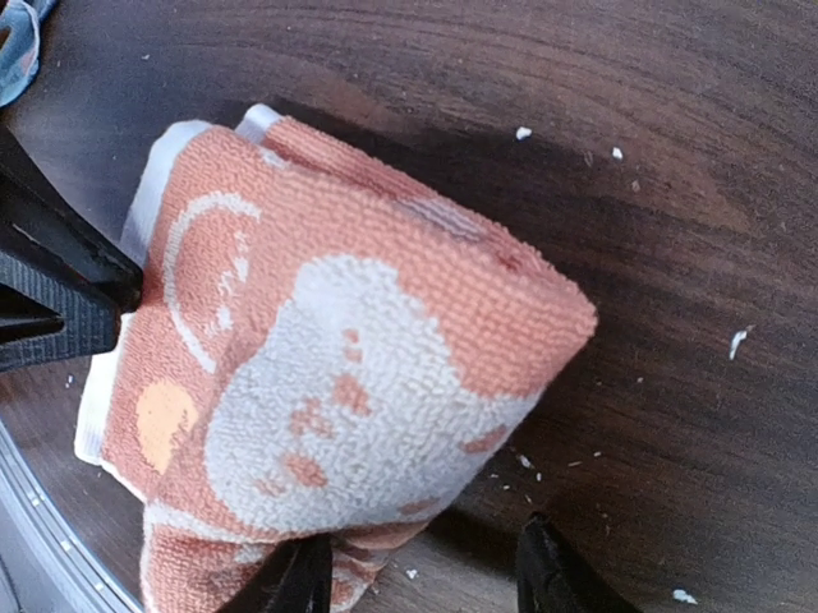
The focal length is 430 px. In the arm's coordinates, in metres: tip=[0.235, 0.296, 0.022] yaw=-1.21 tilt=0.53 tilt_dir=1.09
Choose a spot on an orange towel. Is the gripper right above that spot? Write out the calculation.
Orange towel: pixel (341, 339)
Going straight down, the gripper lands at: (422, 535)
Offset right in the image ≈ 0.000 m
Offset up in the image ≈ 0.050 m
Image right, in the arm's axes = (cos(yaw), sin(yaw)) = (cos(-1.21), sin(-1.21)) = (0.353, -0.936)
Image up, in the arm's axes = (-sin(yaw), cos(yaw)) = (0.936, 0.353)
Move = offset right × image right + offset up × image up = 0.000 × (0.353, -0.936) + 0.050 × (0.936, 0.353) = (0.047, 0.018) m
New position = tip + move = (0.235, 0.296) + (0.047, 0.018) = (0.282, 0.314) m
Distance to move = √(0.047² + 0.018²) = 0.050 m
Lined up (within 0.02 m)? 0.050 ≥ 0.02, so no
